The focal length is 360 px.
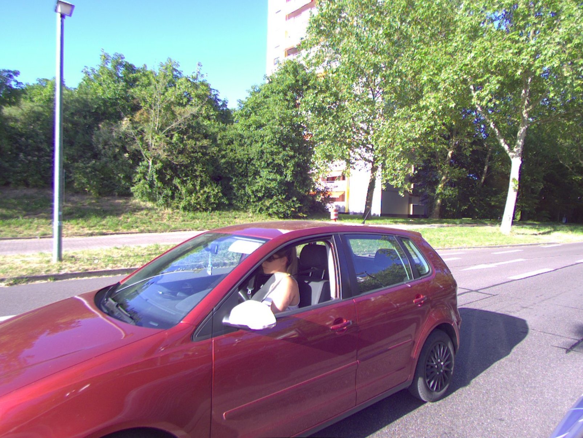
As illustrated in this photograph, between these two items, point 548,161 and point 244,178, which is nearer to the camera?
point 244,178

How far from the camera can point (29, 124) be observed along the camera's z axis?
19.7 m

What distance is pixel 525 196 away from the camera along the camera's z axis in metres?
42.6

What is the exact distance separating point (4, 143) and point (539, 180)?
2019 inches

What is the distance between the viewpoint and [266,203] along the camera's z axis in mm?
22131

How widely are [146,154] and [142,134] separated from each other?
1899 mm

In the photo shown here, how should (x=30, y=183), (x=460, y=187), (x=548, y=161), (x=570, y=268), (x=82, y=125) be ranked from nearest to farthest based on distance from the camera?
(x=570, y=268) → (x=30, y=183) → (x=82, y=125) → (x=460, y=187) → (x=548, y=161)

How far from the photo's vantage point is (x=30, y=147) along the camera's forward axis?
721 inches

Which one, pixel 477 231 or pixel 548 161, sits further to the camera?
pixel 548 161

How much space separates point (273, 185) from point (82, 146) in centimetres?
1053

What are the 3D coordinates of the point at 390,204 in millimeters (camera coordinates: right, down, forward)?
(12740, -1820, 45939)

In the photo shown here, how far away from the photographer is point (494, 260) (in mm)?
12248

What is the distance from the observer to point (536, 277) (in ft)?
29.1

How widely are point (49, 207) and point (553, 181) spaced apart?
55.0 meters

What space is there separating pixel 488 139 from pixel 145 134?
32222 mm

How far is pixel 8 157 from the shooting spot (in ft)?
58.6

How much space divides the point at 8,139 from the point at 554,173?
183ft

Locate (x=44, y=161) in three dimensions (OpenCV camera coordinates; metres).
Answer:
(-12.36, -2.78, 18.52)

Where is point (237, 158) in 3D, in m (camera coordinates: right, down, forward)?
(-3.29, -3.57, 22.21)

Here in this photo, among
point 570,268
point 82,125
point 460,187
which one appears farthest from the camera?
point 460,187

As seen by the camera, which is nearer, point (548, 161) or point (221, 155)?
point (221, 155)

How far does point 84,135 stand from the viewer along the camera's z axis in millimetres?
20941

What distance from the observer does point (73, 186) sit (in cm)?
1883
